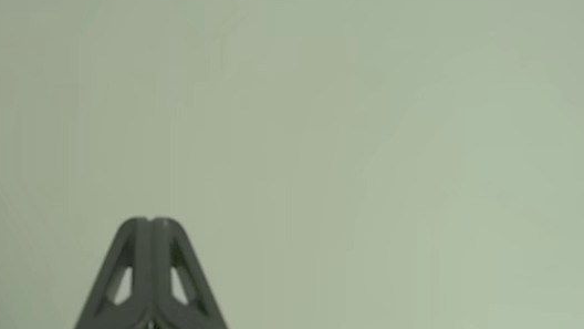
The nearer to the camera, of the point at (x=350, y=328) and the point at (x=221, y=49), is the point at (x=221, y=49).
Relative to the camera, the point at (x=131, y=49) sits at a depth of 22.2 inches.
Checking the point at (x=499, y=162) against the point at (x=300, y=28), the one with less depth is the point at (x=300, y=28).
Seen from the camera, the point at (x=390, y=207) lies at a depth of 27.5 inches.
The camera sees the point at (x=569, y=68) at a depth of 25.0 inches.
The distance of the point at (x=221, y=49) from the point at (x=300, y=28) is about 3.2 inches.
